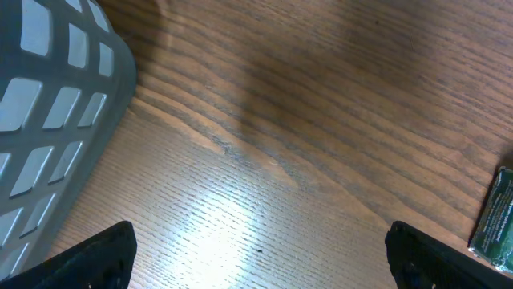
To face the dark green ointment box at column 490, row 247 head-on, the hand should translate 155 mm to the right and 64 mm down.
The axial distance from the jaws to the dark green ointment box is 53 mm.
